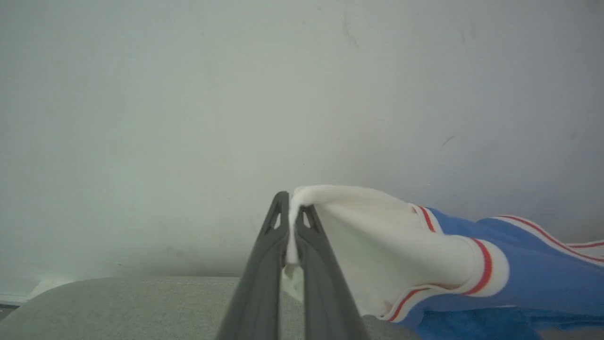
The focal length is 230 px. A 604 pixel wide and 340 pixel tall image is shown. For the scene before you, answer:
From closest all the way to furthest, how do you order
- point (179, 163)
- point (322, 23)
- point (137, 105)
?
point (322, 23) < point (137, 105) < point (179, 163)

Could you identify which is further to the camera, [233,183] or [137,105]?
[233,183]

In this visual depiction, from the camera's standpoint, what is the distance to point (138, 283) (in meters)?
0.28

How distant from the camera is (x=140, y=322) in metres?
0.24

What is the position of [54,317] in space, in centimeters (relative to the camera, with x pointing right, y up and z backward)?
(-27.7, -17.0, -24.3)

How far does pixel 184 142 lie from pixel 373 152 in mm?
226

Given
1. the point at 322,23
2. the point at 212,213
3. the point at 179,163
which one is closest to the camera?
the point at 322,23

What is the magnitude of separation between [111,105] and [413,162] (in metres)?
0.36

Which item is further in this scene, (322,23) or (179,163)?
(179,163)

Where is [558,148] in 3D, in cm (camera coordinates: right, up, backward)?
(28.1, 2.0, -23.8)

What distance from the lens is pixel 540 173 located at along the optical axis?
259 millimetres

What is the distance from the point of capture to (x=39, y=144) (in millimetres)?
309

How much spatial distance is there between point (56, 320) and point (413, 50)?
46.0 centimetres

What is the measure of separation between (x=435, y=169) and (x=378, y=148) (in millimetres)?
75

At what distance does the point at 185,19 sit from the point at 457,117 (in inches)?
10.90

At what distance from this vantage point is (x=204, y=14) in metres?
0.20

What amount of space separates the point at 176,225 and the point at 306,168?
253 millimetres

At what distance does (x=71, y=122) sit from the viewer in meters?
0.28

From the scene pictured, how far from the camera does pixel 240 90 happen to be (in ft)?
0.79

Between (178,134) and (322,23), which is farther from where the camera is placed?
(178,134)

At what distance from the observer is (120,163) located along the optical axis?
1.036ft

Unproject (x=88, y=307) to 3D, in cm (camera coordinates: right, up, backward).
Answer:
(-24.2, -16.1, -25.3)

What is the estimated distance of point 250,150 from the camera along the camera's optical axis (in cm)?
28.2
